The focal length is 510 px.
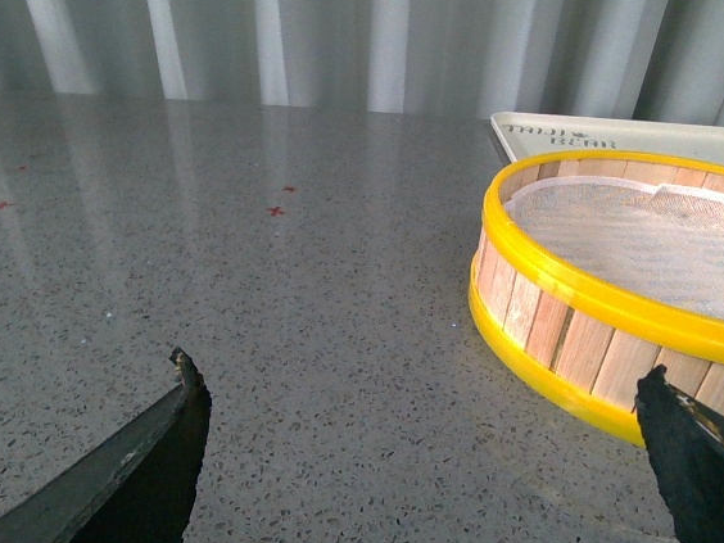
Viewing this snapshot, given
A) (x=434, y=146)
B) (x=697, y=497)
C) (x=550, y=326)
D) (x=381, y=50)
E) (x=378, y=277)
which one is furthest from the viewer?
(x=381, y=50)

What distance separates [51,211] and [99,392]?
23.1 cm

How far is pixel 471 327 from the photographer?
290 mm

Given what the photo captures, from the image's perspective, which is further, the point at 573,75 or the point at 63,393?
the point at 573,75

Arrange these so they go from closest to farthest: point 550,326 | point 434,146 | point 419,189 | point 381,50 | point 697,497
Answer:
point 697,497, point 550,326, point 419,189, point 434,146, point 381,50

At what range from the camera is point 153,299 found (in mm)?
304

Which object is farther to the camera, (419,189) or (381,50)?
(381,50)

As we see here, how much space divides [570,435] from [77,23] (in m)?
0.78

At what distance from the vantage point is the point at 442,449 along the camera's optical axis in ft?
0.71

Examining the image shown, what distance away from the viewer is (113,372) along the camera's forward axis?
0.25 metres

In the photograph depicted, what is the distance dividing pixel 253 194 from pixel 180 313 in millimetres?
181

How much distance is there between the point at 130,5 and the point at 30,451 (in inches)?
26.05

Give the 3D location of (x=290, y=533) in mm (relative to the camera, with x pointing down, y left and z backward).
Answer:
(94, 26, -181)

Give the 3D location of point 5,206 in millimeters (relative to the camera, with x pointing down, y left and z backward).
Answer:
(-52, 283, -411)

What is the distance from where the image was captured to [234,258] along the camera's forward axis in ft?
1.15

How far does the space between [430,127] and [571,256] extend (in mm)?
397

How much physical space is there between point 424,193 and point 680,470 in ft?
1.29

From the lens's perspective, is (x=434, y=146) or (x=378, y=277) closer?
(x=378, y=277)

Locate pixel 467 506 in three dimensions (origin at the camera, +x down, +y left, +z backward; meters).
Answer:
(0.090, -0.041, -0.192)

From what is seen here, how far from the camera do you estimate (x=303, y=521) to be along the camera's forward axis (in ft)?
0.61

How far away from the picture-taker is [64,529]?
62 millimetres

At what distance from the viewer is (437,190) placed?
470 mm

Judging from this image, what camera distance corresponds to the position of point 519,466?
0.685ft
